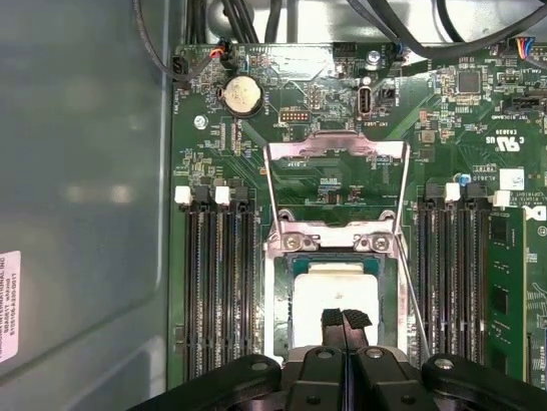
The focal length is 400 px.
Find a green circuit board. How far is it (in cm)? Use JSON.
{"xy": [486, 119], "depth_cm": 21.4}
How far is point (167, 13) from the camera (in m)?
0.22
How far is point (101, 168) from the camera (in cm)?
15.7
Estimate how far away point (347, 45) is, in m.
0.21
